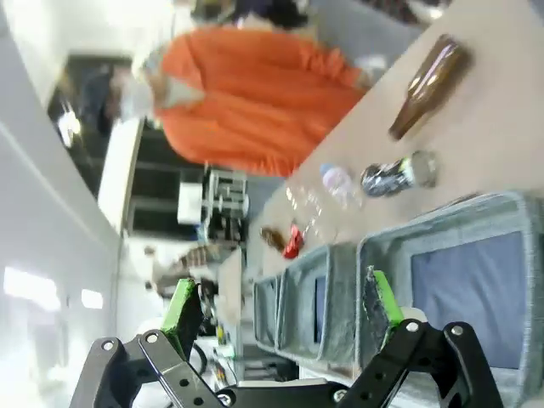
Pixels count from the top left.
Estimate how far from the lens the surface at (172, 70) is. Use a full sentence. Relative to the camera, the surface at (172, 70) sits at a depth of 0.8 metres.
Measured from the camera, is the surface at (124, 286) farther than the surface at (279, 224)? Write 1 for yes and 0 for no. 1
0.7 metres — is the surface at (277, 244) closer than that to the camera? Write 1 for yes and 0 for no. 0
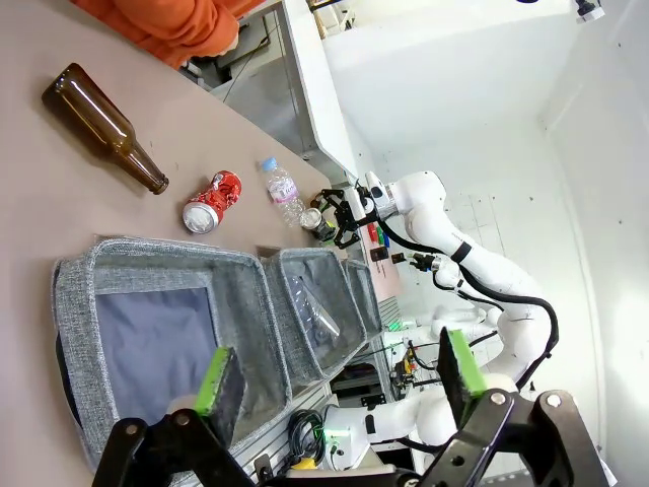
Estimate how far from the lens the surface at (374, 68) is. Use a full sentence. Relative to the camera, the surface at (374, 68) sits at a depth of 2.0 metres.
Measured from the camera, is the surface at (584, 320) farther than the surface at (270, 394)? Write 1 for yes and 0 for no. 1
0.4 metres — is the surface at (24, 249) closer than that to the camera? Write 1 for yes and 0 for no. 1
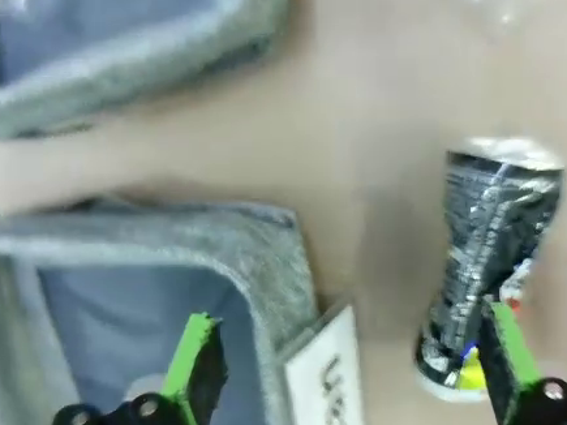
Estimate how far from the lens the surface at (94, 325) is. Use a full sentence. Relative to the camera, the surface at (94, 325) sits at a depth of 0.3 metres.
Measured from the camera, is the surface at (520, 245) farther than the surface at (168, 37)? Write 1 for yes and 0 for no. 1
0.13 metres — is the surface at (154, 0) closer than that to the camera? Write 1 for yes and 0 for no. 0
